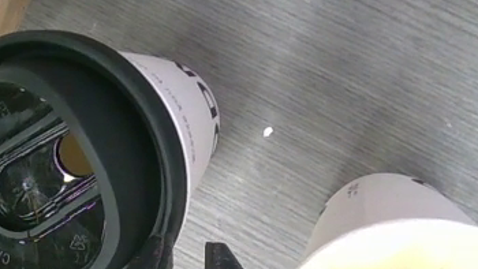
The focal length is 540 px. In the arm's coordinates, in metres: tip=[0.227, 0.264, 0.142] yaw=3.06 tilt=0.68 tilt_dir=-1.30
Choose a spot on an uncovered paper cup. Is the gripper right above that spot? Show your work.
Uncovered paper cup: at (399, 260)
Spot straight below the gripper: (258, 168)
Error right in the image ≈ 0.072 m
Error up in the image ≈ -0.041 m
Image right, in the arm's axes = (cos(yaw), sin(yaw)) = (cos(3.06), sin(3.06)) = (-0.997, 0.082)
Image up, in the arm's axes = (-sin(yaw), cos(yaw)) = (-0.082, -0.997)
Move = error right * image right + error up * image up = 0.072 * (-0.997, 0.082) + (-0.041) * (-0.082, -0.997) = (-0.068, 0.047) m
Target = tip + move = (0.227, 0.264) + (-0.068, 0.047) = (0.159, 0.311) m
Length of the move = sqrt((-0.068)^2 + 0.047^2) = 0.083 m
Lined up (within 0.02 m)? 0.083 >= 0.02, so no
